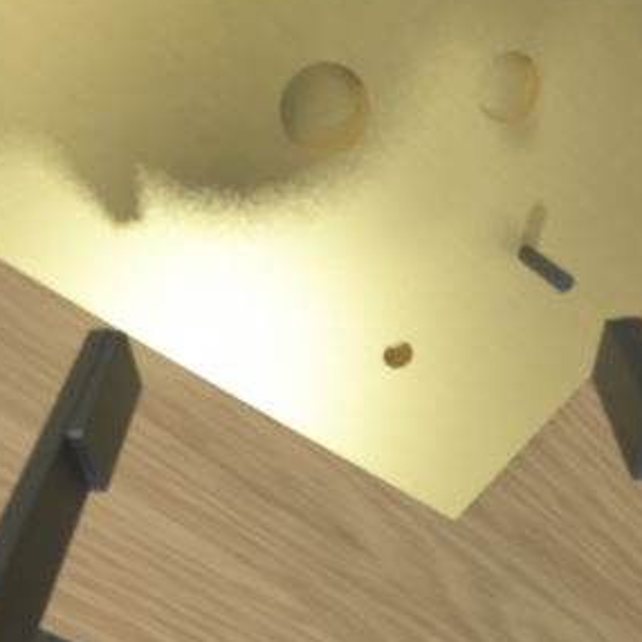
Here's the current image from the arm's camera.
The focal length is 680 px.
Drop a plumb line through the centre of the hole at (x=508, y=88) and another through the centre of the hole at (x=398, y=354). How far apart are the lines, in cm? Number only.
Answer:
6.5
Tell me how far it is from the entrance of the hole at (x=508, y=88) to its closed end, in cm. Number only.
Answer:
0.3
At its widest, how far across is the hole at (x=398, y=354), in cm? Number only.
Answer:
0.8
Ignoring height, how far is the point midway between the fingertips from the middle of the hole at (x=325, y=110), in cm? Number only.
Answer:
3.3
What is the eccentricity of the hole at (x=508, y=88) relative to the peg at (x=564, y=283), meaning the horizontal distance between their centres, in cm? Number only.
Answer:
3.9
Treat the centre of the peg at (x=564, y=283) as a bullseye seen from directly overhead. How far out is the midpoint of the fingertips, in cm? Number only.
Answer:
4.9
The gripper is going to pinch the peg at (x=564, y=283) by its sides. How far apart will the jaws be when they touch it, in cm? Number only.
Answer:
0.4
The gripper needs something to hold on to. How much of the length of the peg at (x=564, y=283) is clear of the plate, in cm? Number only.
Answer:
1.8
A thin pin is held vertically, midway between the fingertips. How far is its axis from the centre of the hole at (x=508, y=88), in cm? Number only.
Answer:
5.5
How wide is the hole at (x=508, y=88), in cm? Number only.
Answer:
1.5
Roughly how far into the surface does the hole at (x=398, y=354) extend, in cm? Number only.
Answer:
0.6
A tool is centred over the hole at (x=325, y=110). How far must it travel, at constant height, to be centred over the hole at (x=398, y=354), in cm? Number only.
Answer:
6.0
